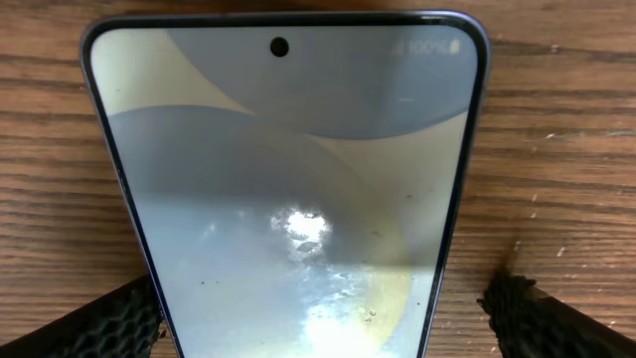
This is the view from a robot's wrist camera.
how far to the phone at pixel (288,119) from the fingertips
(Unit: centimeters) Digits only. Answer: 5.5
